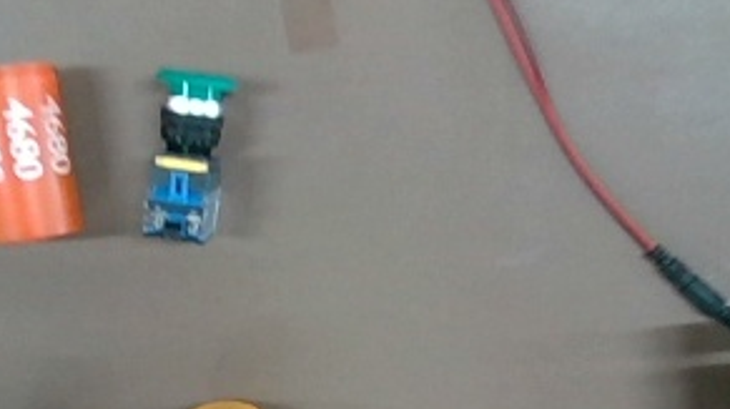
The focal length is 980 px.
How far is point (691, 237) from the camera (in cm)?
47.2
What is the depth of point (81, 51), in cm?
47.3
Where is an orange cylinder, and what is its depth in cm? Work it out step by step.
Pixel: (16, 121)
Edges: (6, 67), (36, 240)
Size in the image = sqrt((36 - 6)^2 + (240 - 67)^2) = 176 px
Physical size ≈ 7.9 cm
Depth = focal length * physical size / size in the image = 980 * 7.9 / 176 = 44.0 cm
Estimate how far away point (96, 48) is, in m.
0.473
